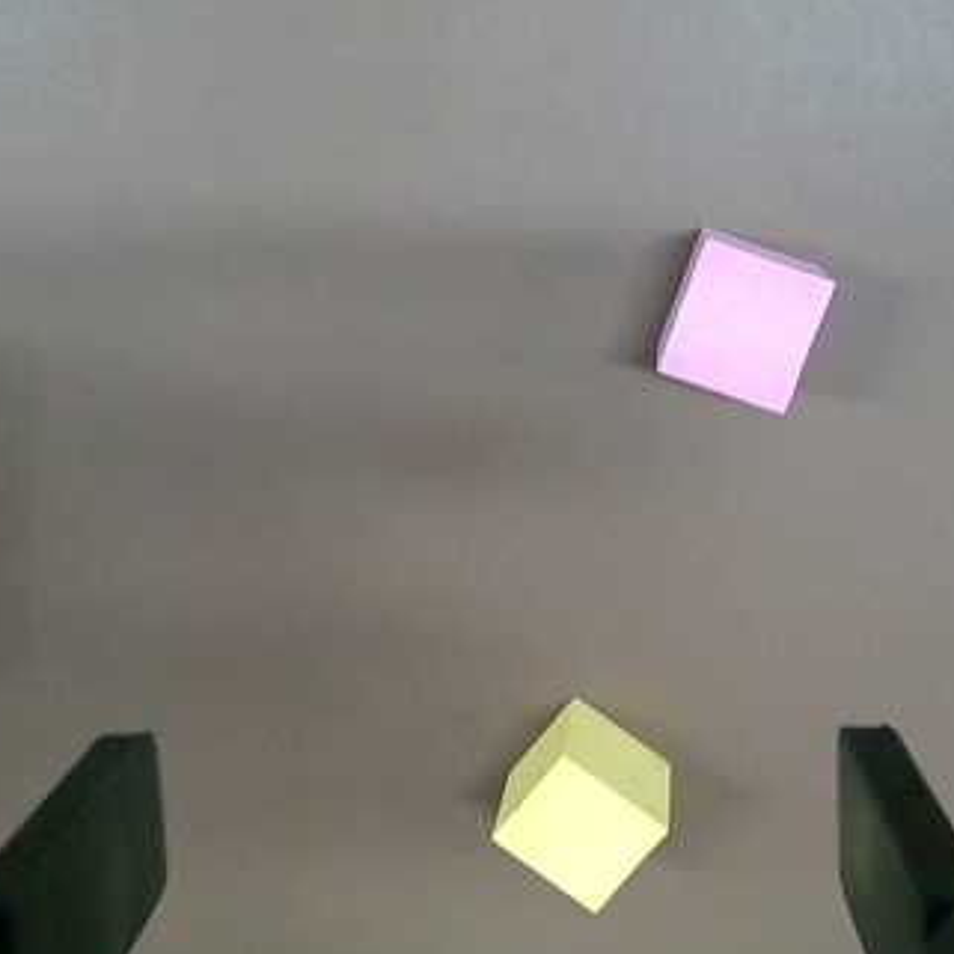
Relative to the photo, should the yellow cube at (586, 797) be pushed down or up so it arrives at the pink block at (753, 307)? up
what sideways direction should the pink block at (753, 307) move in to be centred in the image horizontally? left
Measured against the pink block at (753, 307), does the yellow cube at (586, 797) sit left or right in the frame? left
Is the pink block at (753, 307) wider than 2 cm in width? yep
